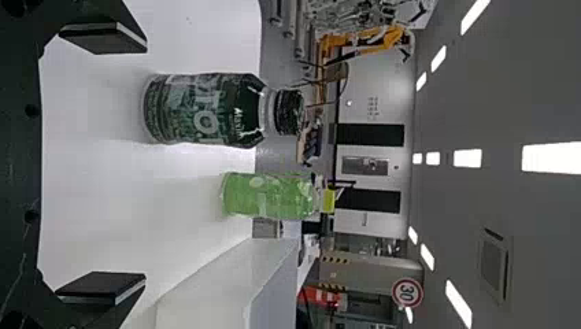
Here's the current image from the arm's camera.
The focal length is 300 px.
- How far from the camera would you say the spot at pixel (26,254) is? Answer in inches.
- 3.3 inches.
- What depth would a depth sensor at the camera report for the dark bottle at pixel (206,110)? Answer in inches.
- 9.1 inches.
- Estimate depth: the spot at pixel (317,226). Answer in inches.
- 60.5 inches.
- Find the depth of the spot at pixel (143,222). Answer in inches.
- 10.1 inches.
